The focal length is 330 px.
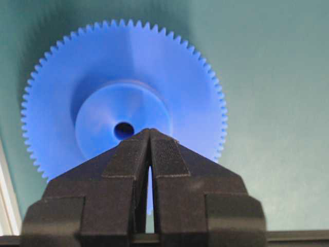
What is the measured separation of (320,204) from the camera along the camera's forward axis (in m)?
0.237

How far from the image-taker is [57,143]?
0.196m

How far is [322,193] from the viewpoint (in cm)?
23.5

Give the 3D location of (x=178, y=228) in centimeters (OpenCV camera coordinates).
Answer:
(0.5, 2.7, 8.3)

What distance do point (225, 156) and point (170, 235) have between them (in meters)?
0.152

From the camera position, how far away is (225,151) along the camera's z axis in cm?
22.4

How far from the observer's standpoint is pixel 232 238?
0.241ft

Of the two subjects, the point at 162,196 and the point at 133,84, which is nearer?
the point at 162,196

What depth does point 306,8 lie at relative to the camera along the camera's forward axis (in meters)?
0.200

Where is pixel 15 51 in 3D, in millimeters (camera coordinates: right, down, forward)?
(-88, -43, 202)

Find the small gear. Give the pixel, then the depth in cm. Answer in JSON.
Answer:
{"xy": [123, 110], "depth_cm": 18.4}

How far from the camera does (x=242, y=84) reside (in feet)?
0.693

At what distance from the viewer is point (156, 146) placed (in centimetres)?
13.1

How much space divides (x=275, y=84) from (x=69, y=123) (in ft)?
0.432

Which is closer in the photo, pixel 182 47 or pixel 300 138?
pixel 182 47

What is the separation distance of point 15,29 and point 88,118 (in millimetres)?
74

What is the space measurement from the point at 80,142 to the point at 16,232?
9.2cm

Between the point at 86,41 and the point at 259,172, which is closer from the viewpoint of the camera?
the point at 86,41
